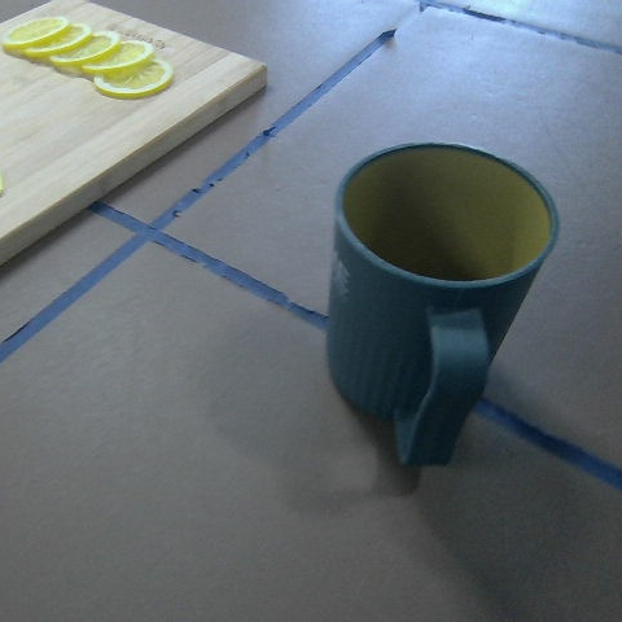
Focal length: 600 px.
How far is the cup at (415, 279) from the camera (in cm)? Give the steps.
True size ~ 12.3 cm
Opposite edges: (354, 406), (478, 150)
Size in the image = sqrt((478 - 354)**2 + (406 - 150)**2) = 284 px
Depth = focal length * true size / size in the image = 600 * 12.3 / 284 = 26.0 cm
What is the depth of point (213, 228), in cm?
36.6
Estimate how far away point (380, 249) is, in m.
0.284
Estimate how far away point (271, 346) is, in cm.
30.6
